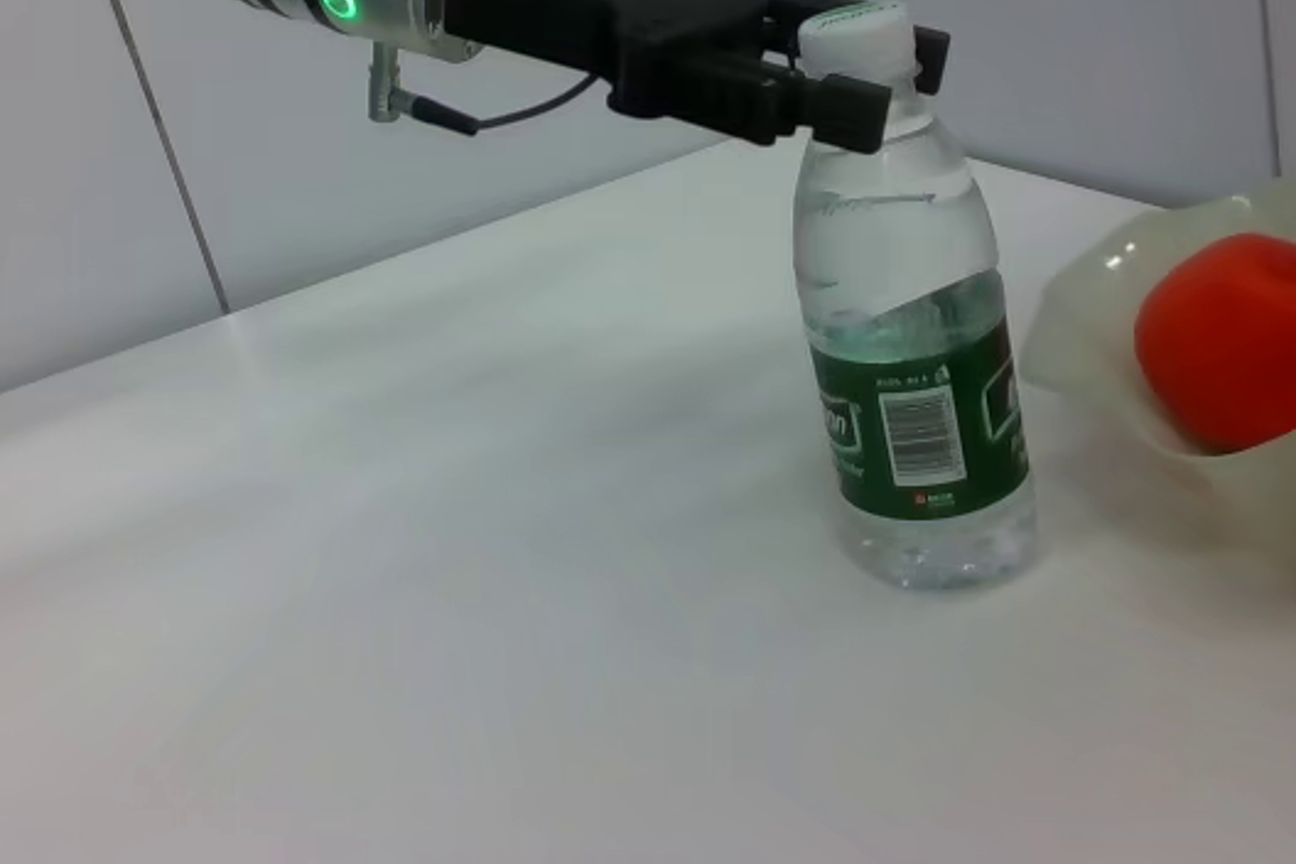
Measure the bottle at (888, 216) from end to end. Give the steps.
Physical size: about 18.4 cm
Edge pixels: (854, 7), (951, 588)
Size in pixels = sqrt((951 - 854)^2 + (588 - 7)^2) = 589 px
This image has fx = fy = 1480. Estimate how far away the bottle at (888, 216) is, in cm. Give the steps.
Depth = focal length * physical size / size in pixels = 1480 * 18.4 / 589 = 46.2 cm
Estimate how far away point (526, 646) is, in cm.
49.2
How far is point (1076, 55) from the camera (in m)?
0.746
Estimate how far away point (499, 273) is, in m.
0.864
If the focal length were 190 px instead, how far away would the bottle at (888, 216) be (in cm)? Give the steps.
Depth = focal length * physical size / size in pixels = 190 * 18.4 / 589 = 5.9 cm
